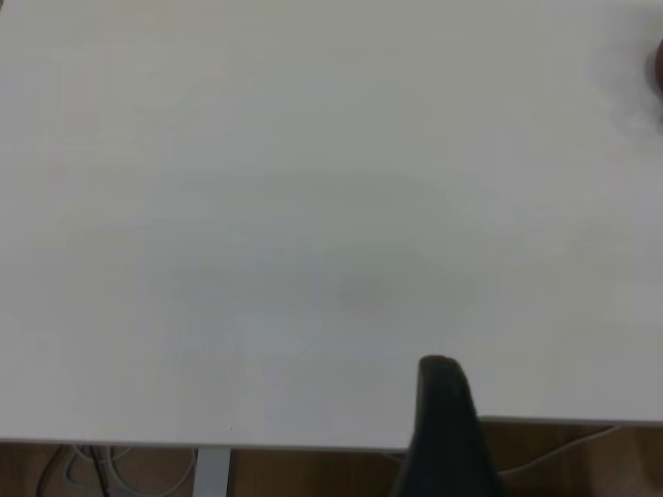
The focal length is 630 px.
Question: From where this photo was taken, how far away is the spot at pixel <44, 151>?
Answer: 54.7 centimetres

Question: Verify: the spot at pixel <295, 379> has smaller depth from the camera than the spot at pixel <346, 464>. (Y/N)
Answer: Y

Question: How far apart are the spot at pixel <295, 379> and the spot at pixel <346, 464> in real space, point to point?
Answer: 90.9 centimetres

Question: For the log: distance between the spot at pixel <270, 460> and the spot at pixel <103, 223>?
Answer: 91.8 centimetres

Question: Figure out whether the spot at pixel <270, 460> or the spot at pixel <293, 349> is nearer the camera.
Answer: The spot at pixel <293, 349>

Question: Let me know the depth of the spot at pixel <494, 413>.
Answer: 45.8 centimetres

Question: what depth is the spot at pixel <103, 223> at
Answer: 51.9 centimetres

